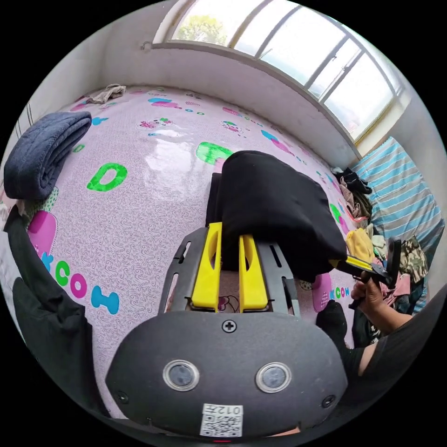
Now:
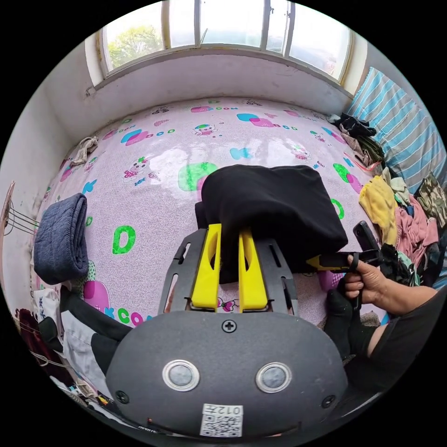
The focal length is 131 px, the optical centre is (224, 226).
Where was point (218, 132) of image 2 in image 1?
[243, 133]
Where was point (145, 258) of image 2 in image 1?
[125, 205]
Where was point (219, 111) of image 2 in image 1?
[246, 120]
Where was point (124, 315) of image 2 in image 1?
[62, 273]
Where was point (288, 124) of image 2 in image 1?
[300, 157]
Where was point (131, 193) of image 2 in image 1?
[140, 139]
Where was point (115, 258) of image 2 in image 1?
[86, 193]
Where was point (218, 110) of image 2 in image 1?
[246, 119]
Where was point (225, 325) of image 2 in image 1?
on the gripper
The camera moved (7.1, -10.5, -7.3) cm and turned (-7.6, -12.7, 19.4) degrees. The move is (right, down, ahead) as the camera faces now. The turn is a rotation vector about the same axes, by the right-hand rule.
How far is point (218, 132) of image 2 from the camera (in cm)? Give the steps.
In image 1: (243, 133)
Lens distortion: too large to triangulate
Estimated depth ≈ 59.0 cm
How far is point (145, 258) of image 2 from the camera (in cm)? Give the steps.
In image 1: (125, 205)
Lens distortion: too large to triangulate
Estimated depth ≈ 33.2 cm
